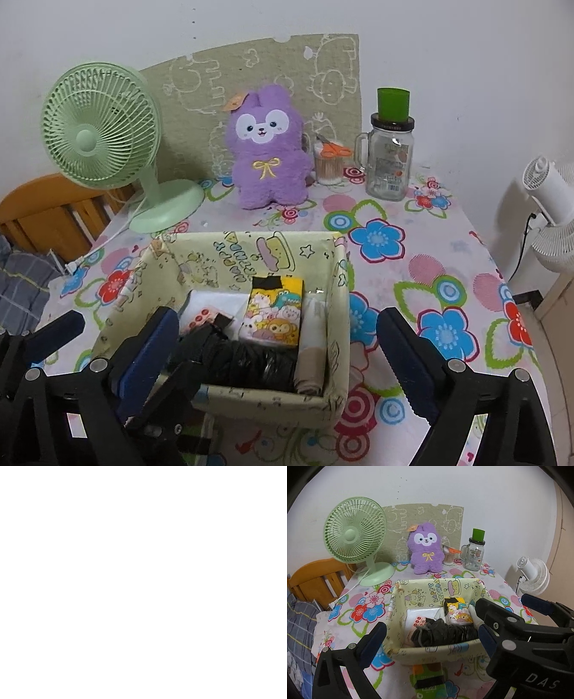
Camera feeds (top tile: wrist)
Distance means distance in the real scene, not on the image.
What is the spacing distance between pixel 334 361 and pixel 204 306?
0.188 metres

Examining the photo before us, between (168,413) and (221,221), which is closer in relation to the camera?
(168,413)

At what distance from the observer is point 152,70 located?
410 millimetres

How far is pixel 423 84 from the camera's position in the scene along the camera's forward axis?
0.412 meters

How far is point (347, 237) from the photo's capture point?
0.371 meters

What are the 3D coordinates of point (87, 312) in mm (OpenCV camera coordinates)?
(-301, 120, 301)

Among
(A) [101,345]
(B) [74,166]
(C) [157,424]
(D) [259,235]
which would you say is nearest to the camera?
(C) [157,424]

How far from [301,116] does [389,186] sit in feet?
0.717

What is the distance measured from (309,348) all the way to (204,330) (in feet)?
0.276

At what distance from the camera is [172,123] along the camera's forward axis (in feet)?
1.609

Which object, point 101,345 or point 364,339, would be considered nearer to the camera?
point 101,345

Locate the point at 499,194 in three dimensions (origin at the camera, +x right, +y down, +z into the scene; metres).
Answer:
(0.588, -0.108, 0.545)

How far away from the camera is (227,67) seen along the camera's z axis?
418 millimetres

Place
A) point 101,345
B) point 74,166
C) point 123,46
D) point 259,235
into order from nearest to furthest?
point 101,345 → point 259,235 → point 74,166 → point 123,46

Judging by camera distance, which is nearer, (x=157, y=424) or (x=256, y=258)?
(x=157, y=424)

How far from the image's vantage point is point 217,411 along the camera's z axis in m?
0.154

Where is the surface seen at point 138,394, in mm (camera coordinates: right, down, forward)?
(-50, 54, 65)

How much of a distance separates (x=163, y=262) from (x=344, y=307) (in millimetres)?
193

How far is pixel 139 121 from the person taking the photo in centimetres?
29.8

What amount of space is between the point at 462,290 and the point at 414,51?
1.417 ft

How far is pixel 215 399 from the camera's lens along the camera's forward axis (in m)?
0.131

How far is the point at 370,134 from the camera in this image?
0.391m

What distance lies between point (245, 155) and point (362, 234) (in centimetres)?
22.5
